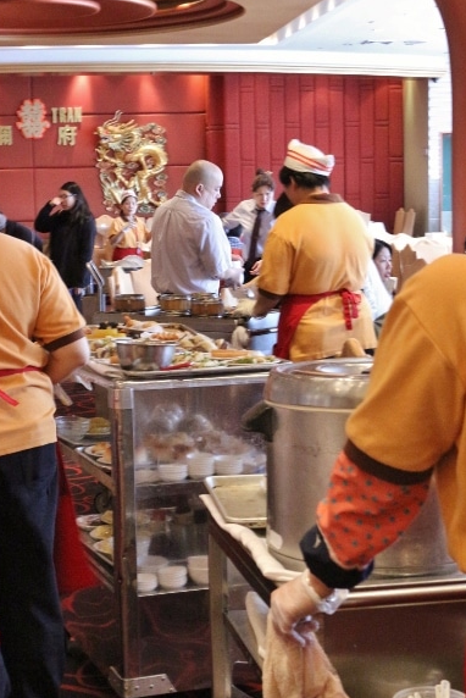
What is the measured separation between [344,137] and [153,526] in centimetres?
1415

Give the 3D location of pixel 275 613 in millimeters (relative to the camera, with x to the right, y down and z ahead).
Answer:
(56, 352, 1582)

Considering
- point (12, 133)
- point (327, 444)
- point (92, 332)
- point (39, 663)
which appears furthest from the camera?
point (12, 133)

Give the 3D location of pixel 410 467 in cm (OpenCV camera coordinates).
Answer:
(20, 13, 135)

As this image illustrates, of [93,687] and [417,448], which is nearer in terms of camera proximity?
[417,448]

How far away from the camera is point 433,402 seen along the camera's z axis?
4.27ft

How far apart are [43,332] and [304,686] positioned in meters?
1.60

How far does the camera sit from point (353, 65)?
1587cm

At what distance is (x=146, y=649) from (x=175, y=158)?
13613 mm

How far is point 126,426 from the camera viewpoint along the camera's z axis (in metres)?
3.20

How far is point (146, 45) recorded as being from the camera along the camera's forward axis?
14630 millimetres

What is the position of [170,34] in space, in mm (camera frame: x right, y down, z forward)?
(-648, -3234, 12305)

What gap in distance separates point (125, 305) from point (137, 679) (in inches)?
97.6

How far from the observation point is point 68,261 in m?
8.93

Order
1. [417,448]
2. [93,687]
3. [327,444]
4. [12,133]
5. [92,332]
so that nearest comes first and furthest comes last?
[417,448], [327,444], [93,687], [92,332], [12,133]

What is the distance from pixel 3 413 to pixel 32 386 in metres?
0.11

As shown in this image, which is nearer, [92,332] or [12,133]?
[92,332]

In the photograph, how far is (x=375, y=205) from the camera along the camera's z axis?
17.2 meters

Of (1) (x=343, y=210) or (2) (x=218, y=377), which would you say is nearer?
(2) (x=218, y=377)

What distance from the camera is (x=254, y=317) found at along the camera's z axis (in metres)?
5.05

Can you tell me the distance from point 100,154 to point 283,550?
14.6 m

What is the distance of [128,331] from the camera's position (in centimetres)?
414

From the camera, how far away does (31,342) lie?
118 inches
